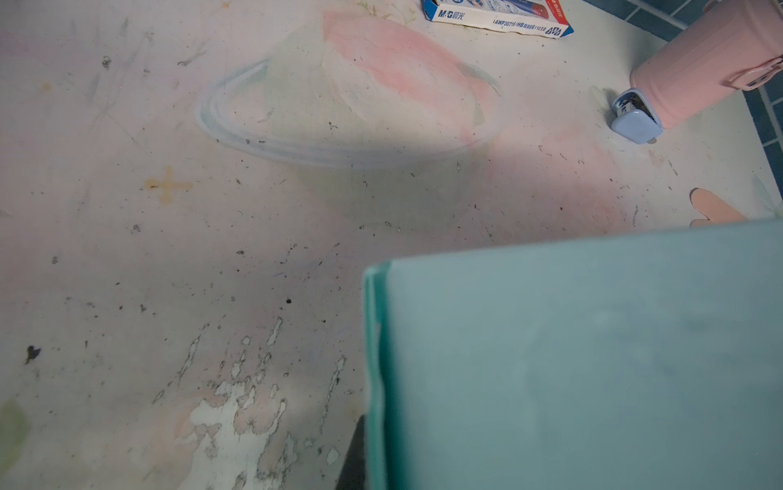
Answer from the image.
Please report the distance between the fingertips and the small blue sharpener located at column 637, row 123. Report lengths in centimeters. Answer in a sentence.
=> The separation between the fingertips and the small blue sharpener located at column 637, row 123 measures 42.7 cm.
Report the box located at column 507, row 16's offset above or below the gripper's aim line in the end effector's frame. Report lengths in centimeters. Answer in a sentence.
=> The up/down offset of the box located at column 507, row 16 from the tool axis, in the end effector's frame, is 18.0 cm up.
How far forward must the end effector still travel before its fingertips draw even with the box located at column 507, row 16, in centimeters? Answer in a sentence.
=> The remaining forward travel before the fingers are even with the box located at column 507, row 16 is 31.0 cm.
Does the box located at column 507, row 16 appear on the left or right relative to the tool tip? Answer in a sentence.
=> The box located at column 507, row 16 is positioned to the gripper's right.
